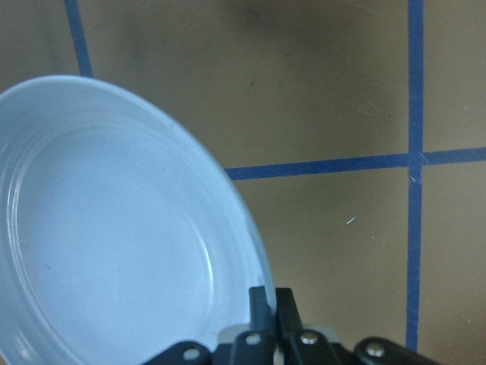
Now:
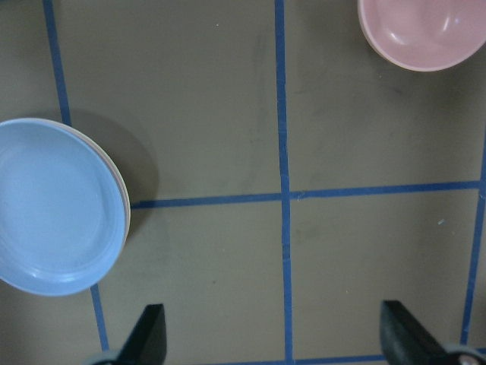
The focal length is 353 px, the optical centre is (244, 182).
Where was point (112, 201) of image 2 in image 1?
out of view
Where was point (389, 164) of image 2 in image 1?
[254, 132]
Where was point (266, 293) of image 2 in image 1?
hidden
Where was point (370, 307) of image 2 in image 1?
hidden
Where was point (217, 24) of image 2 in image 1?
out of view
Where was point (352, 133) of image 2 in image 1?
[191, 86]
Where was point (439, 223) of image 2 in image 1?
[347, 222]
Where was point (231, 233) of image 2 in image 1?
hidden
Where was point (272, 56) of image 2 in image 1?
out of view
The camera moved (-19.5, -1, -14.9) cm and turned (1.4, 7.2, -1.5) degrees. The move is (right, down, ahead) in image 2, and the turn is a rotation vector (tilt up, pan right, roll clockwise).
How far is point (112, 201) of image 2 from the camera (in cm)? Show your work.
Same point in image 1: out of view, so can't triangulate
Depth ≈ 40.4 cm
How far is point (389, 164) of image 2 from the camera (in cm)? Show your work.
Same point in image 1: (254, 132)
Lens distortion: small
Without the rotation = (254, 132) rotated by (-1.4, -7.2, 1.5) degrees = (211, 140)
Disparity in x = 211 − 389 = -178 px
Pixels from centre = 211 − 244 = -33 px
Depth = (focal length × move right − pixels from centre × move ahead) / disparity = (353 × (-19.5) − (-33) × (-14.9)) / (-178) = (-6883.5 − 491.7) / (-178) = -7375.2 / (-178) = 41.4 cm
